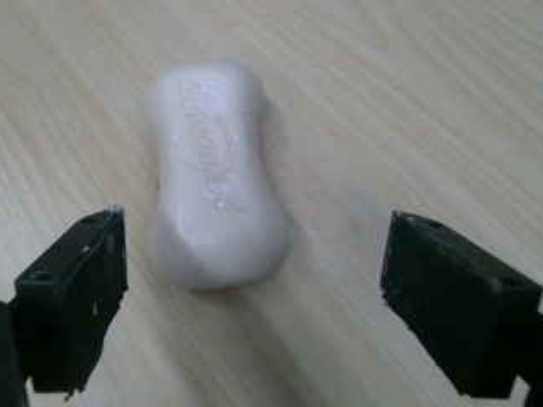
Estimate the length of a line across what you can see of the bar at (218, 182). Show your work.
Actual span ≈ 8.7 cm
Opposite edges: (214, 61), (222, 287)
Apparent span = √((222 − 214)² + (287 − 61)²) = 226 px
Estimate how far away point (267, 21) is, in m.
0.191
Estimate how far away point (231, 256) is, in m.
0.126
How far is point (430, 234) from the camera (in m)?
0.082
